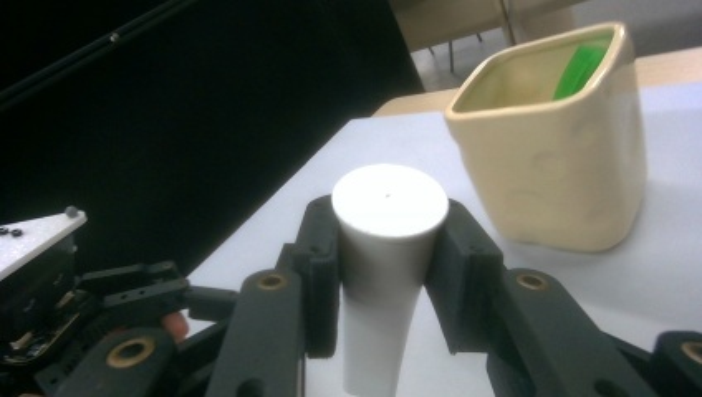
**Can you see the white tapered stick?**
Yes

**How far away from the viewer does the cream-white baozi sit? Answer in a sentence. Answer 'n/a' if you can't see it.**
n/a

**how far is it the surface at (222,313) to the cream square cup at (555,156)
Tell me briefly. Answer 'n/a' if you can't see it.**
~21.5 centimetres

